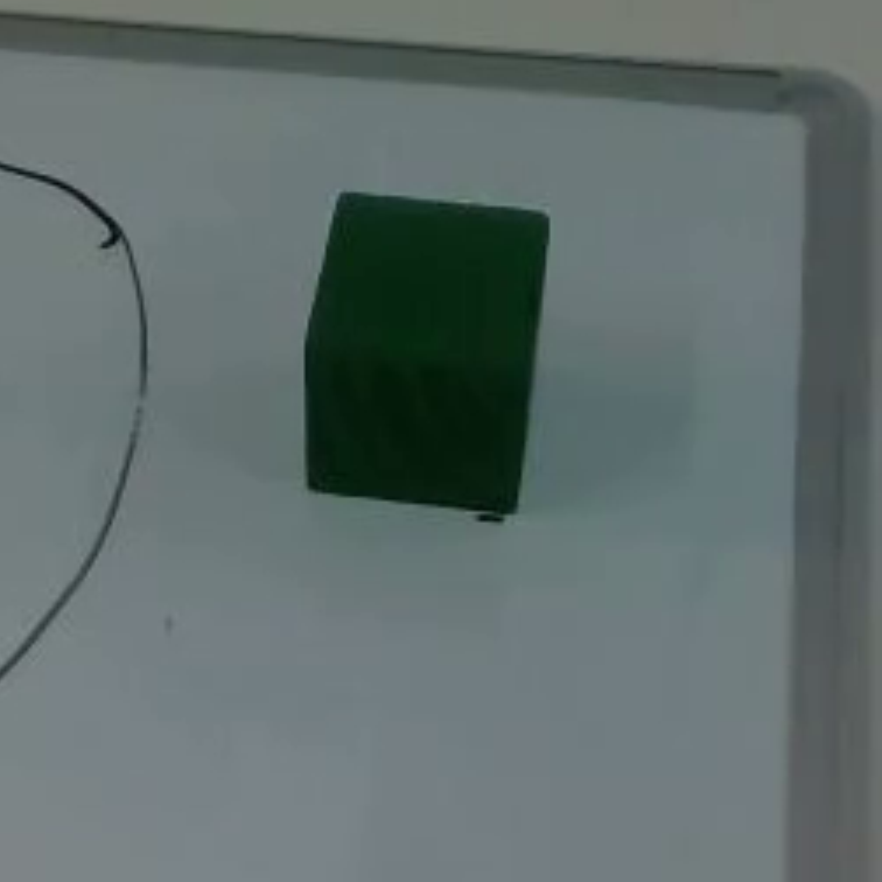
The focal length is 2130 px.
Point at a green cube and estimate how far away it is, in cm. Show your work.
Position in the image: (425, 344)
Endpoints: (406, 501), (435, 201)
Apparent size = sqrt((435 - 406)^2 + (501 - 201)^2) = 301 px
True size ≈ 6.8 cm
Depth = focal length * true size / apparent size = 2130 * 6.8 / 301 = 48.1 cm
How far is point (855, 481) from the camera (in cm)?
49.5
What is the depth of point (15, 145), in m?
0.572
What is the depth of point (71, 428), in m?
0.505
